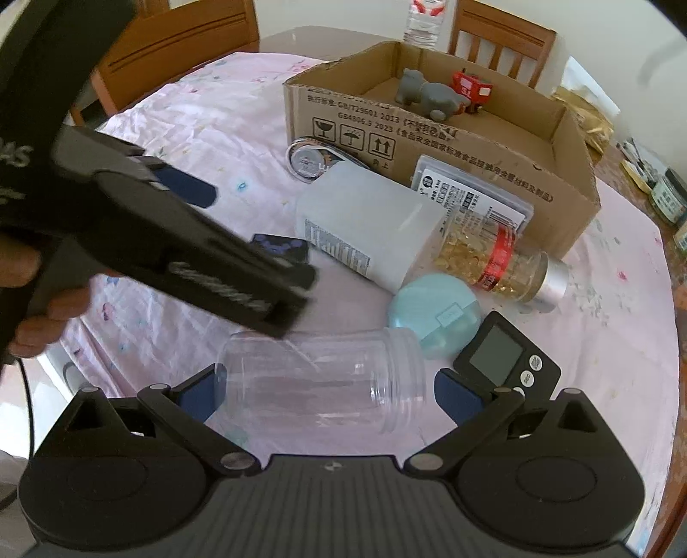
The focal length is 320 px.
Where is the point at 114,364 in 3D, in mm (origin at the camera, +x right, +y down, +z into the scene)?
(-140, 44, 165)

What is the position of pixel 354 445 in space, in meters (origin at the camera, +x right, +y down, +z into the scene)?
(0.011, 0.079, 0.155)

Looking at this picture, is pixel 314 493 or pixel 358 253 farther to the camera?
pixel 358 253

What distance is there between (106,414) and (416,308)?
15.6 centimetres

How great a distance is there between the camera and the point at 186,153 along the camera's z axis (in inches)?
10.68

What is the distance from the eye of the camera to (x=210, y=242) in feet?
0.320

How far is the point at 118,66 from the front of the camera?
13.39 inches

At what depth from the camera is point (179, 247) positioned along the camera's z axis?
8.7 cm

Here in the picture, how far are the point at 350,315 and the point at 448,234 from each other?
79mm

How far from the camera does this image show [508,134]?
31.1cm

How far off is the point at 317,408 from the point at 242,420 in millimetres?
30

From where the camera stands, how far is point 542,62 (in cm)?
73.3

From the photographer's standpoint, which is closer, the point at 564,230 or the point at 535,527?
the point at 535,527

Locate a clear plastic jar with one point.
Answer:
[322, 378]

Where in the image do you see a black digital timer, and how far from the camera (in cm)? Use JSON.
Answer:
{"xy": [507, 361], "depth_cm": 17.4}

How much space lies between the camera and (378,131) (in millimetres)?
204

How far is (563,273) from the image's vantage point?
170 millimetres

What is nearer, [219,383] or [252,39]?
[219,383]

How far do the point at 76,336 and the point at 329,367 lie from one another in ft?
0.614
